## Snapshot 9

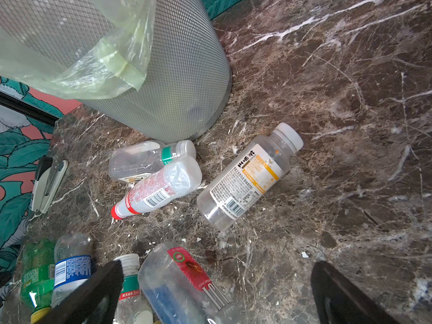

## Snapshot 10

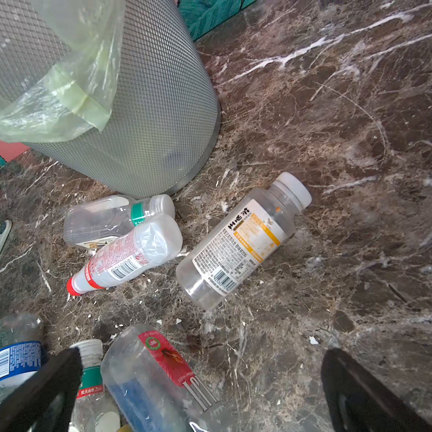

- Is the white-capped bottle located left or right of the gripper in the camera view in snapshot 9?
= left
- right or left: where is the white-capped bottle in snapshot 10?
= left
